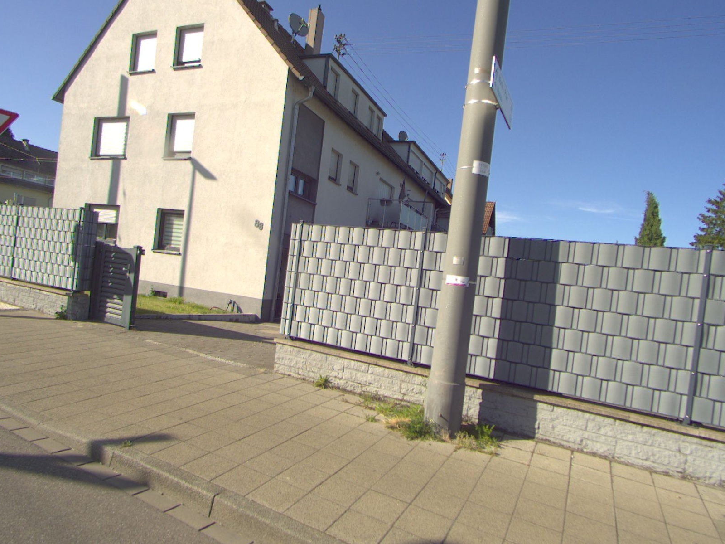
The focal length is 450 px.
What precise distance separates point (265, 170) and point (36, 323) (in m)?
7.04

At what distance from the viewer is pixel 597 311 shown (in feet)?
13.8

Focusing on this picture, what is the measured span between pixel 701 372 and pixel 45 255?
1003 centimetres

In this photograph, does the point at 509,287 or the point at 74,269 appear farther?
the point at 74,269

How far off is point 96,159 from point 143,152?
7.22 ft

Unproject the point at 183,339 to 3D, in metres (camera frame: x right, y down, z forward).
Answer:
(-2.93, 1.07, 7.24)

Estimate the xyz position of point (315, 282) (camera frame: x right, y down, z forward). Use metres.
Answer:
(-0.60, 0.13, 5.62)

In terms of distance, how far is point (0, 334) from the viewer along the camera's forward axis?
6.45m

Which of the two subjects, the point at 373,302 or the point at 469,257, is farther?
the point at 373,302

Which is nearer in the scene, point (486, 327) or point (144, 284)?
point (486, 327)

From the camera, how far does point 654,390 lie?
3.92 meters

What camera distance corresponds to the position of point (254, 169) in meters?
12.9

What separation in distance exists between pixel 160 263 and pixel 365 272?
36.1ft

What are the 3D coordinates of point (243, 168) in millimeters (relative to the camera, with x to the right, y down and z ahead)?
(-3498, -2891, 13068)

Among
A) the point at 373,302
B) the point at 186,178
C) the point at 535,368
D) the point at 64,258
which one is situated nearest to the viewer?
the point at 535,368

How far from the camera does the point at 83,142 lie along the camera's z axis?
52.1ft

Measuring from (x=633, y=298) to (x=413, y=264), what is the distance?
6.96 ft

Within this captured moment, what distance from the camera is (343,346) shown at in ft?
17.6

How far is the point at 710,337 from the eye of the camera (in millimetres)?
3805

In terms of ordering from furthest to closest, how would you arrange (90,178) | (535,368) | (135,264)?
(90,178), (135,264), (535,368)

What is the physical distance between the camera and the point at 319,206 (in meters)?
15.0

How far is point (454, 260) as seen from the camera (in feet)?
13.7

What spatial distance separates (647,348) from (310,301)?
11.8ft
